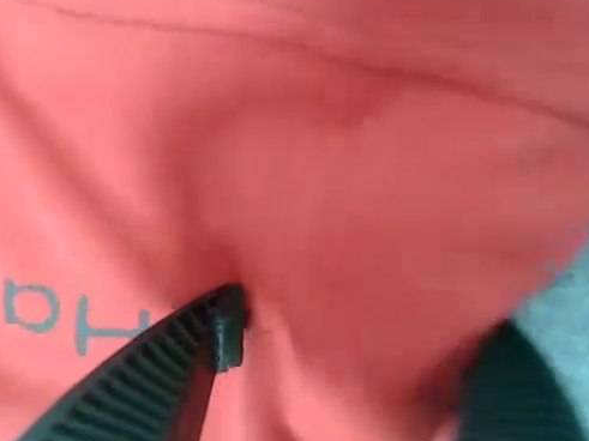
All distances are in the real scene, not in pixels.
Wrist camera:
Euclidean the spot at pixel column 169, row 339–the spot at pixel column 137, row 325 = 0.024 metres.
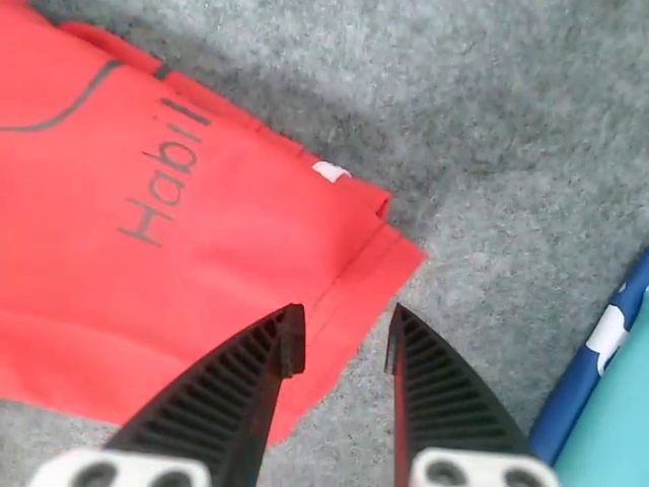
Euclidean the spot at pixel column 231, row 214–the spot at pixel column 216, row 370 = 0.082 metres.
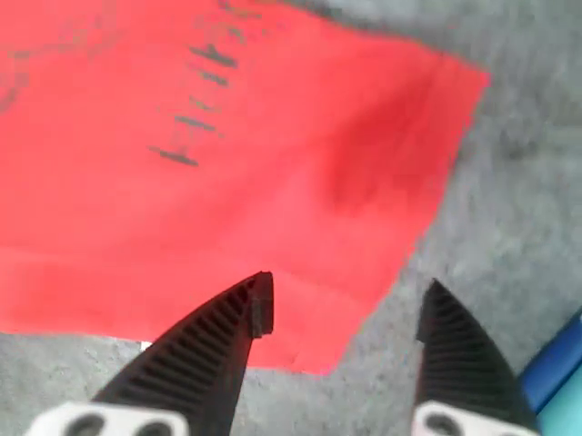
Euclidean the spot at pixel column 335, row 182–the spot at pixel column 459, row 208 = 0.053 metres.
